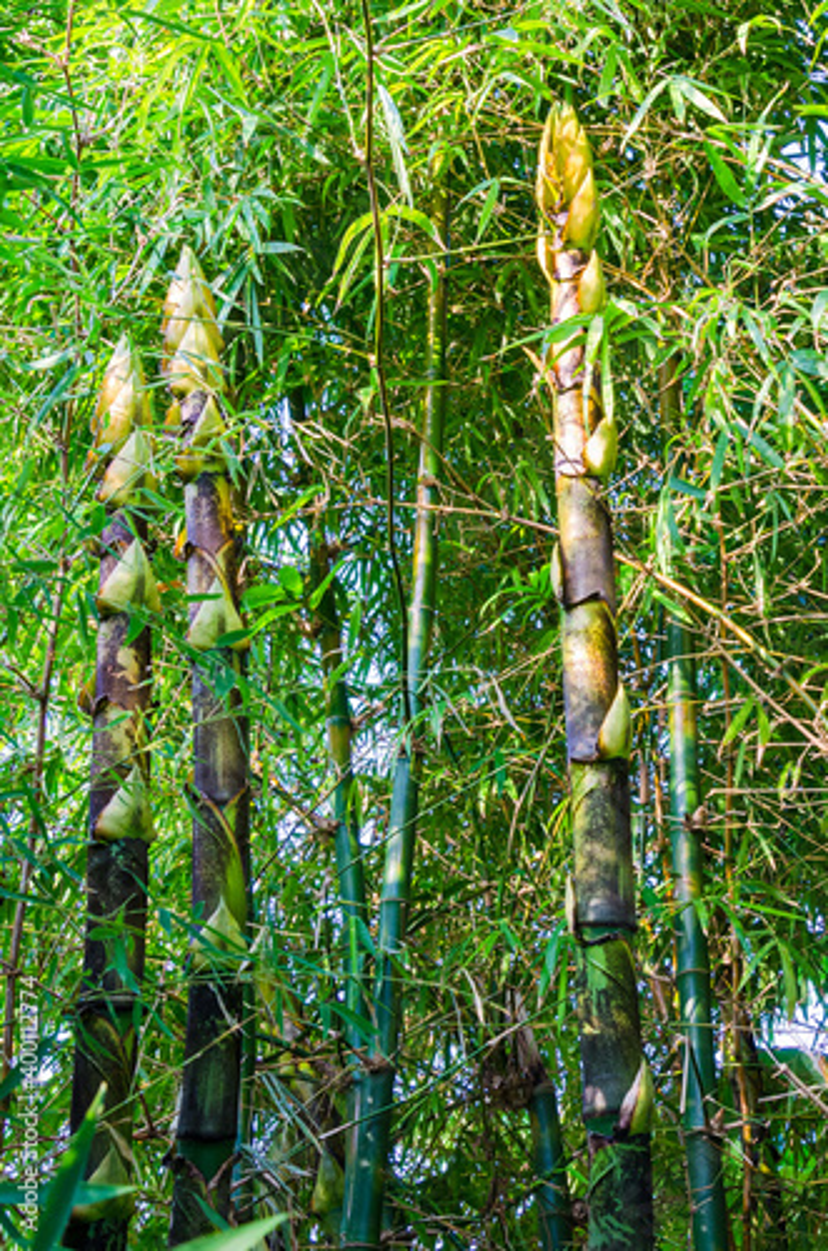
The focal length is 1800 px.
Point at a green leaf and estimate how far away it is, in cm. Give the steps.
Position in the image: (396, 138)
Opposite edges: (381, 83), (408, 203)
Apparent size = sqrt((408 - 381)**2 + (203 - 83)**2) = 123 px
Physical size ~ 25.0 cm
Depth = focal length * physical size / apparent size = 1800 * 25.0 / 123 = 365.9 cm
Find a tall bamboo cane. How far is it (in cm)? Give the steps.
Position in the image: (216, 766)
Opposite edges: (186, 248), (208, 1224)
Apparent size = sqrt((208 - 186)**2 + (1224 - 248)**2) = 976 px
Physical size ~ 175.0 cm
Depth = focal length * physical size / apparent size = 1800 * 175.0 / 976 = 322.7 cm
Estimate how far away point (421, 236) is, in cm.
454.9
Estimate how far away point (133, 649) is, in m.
3.373
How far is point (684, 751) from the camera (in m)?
4.145
